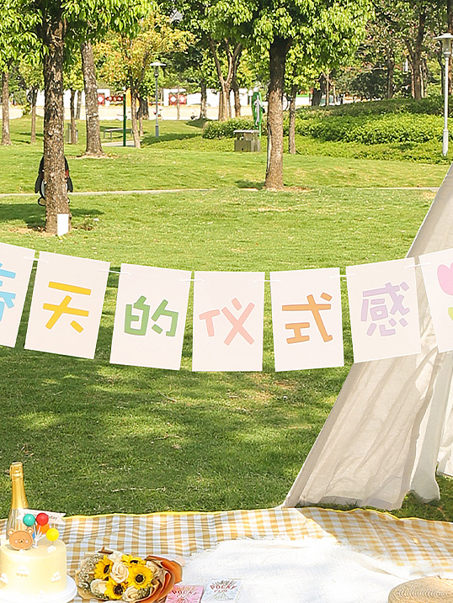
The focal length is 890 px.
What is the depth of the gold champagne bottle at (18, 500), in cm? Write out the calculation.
Opposite edges: (12, 462), (8, 538)
Real size: about 28.5 cm
Size in pixels = sqrt((12 - 8)^2 + (538 - 462)^2) = 76 px
Distance from the camera = focal length * real size / size in pixels = 890 * 28.5 / 76 = 333.8 cm
